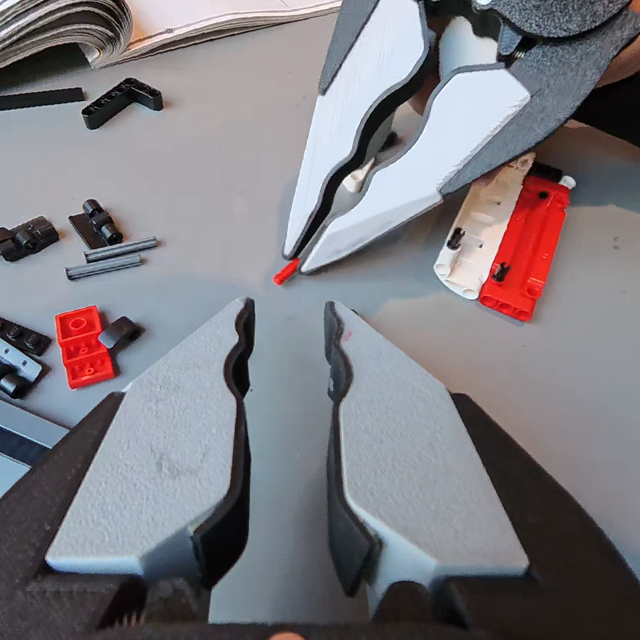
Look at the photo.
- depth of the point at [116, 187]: 22 cm
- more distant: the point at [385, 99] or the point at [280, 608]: the point at [385, 99]
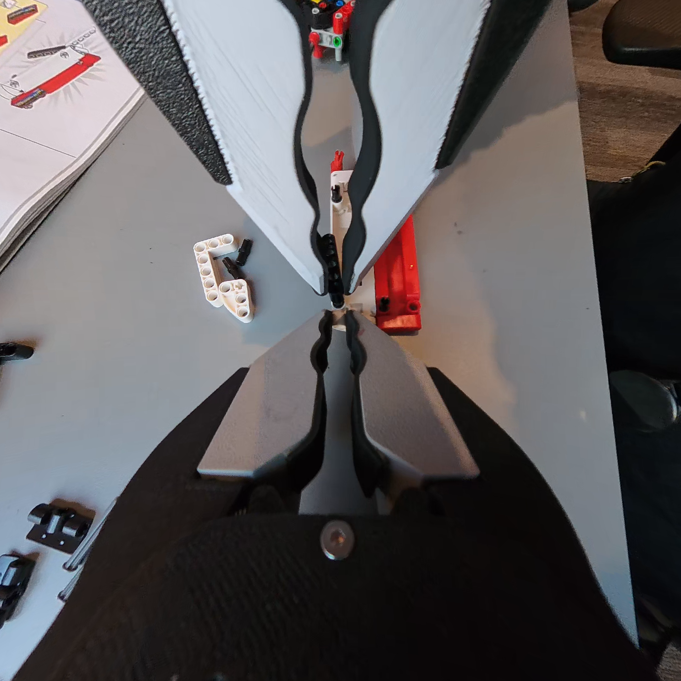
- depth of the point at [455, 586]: 4 cm
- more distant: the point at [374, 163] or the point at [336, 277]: the point at [336, 277]
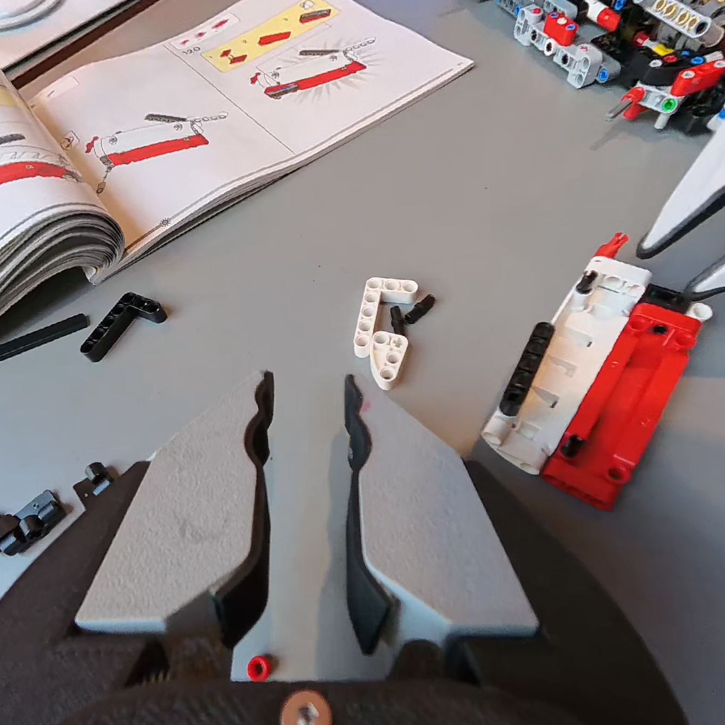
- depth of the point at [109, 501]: 8 cm
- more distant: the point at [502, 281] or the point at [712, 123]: the point at [712, 123]
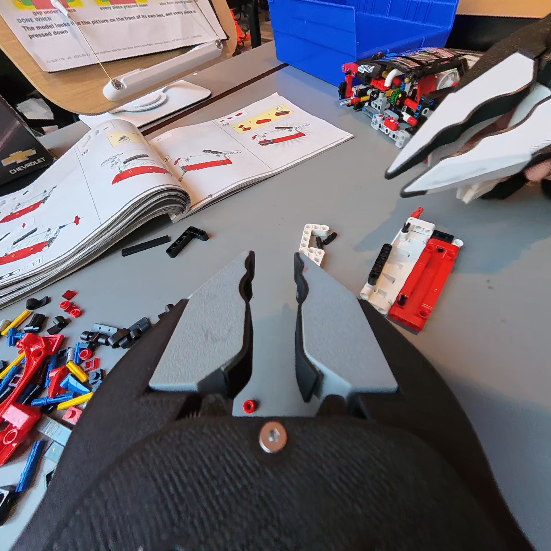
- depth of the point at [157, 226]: 26 cm
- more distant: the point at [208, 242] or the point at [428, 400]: the point at [208, 242]
